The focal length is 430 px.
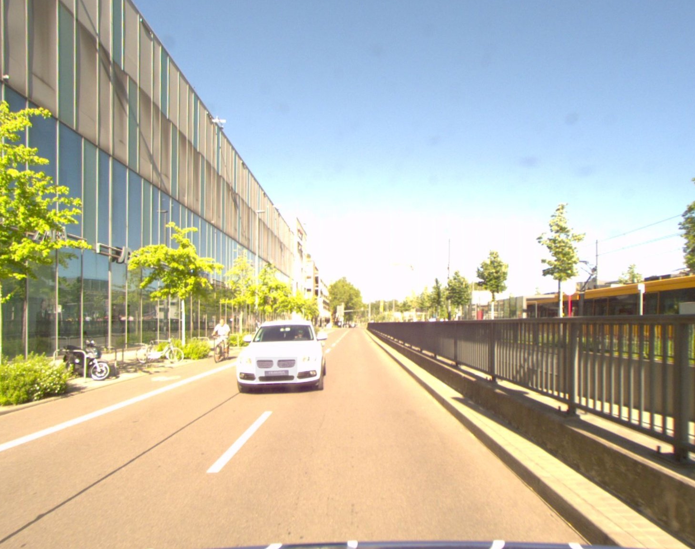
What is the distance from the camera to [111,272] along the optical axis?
20147 millimetres

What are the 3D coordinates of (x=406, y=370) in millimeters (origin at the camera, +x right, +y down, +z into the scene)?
(1852, 2956, 12973)

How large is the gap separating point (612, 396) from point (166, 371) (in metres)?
14.4

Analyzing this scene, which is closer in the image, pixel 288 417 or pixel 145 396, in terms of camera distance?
pixel 288 417

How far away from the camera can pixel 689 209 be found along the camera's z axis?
51.5m

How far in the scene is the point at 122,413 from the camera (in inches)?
328

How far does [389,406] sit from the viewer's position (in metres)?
8.31

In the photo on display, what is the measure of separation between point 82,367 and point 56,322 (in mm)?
6036

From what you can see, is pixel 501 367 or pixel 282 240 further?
pixel 282 240

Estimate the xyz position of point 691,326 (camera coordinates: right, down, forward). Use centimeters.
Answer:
(1059, 163, 1304)

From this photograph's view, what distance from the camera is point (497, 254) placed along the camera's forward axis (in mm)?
29277

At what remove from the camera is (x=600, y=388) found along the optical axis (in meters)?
3.56

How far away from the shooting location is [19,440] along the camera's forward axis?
257 inches

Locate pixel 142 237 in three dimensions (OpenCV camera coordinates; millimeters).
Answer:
(-10687, -1851, 23293)

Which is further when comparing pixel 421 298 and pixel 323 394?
pixel 421 298

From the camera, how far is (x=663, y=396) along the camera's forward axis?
9.54 feet

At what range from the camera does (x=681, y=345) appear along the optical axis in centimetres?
267

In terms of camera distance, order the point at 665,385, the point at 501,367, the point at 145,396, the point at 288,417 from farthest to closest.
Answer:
the point at 145,396 > the point at 288,417 > the point at 501,367 > the point at 665,385

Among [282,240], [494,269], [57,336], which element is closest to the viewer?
[57,336]

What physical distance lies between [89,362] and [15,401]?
3.32 m

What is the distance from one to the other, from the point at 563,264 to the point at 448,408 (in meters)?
14.6

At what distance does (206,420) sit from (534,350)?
5531mm

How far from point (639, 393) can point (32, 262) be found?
1131cm
